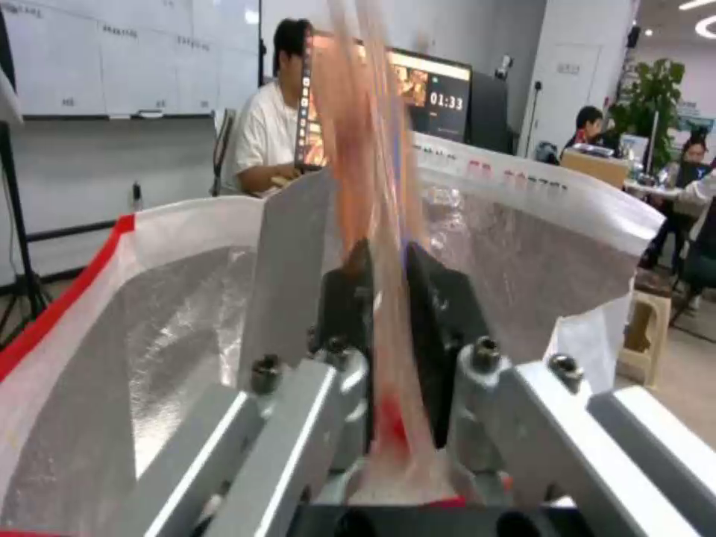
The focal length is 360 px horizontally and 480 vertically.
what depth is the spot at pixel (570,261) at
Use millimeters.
The depth is 264 mm.

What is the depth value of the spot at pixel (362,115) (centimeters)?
That's 13 cm.

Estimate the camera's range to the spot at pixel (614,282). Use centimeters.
About 24 cm.

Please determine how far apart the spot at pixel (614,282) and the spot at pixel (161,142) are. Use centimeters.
Approximately 309 cm.

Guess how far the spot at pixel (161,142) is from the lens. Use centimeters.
The camera is 275 cm from the spot at pixel (161,142).

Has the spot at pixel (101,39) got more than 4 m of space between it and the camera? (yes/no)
no

